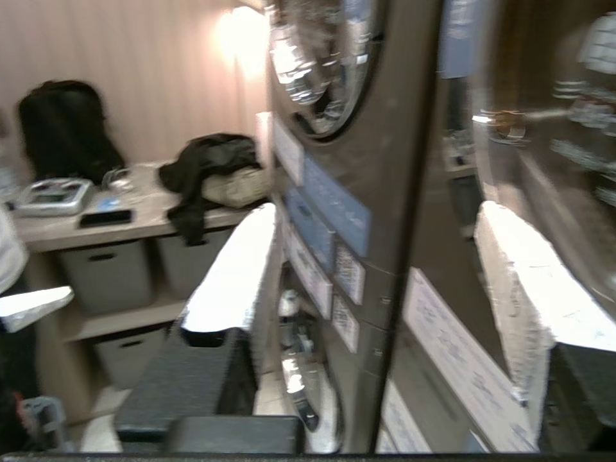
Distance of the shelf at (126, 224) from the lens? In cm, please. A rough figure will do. 127 centimetres
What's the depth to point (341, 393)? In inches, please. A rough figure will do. 38 inches
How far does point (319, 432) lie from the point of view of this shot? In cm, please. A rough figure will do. 109 centimetres
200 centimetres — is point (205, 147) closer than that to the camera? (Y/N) Y
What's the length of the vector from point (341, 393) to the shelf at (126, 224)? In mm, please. 780 millimetres
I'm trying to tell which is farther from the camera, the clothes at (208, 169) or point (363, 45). the clothes at (208, 169)
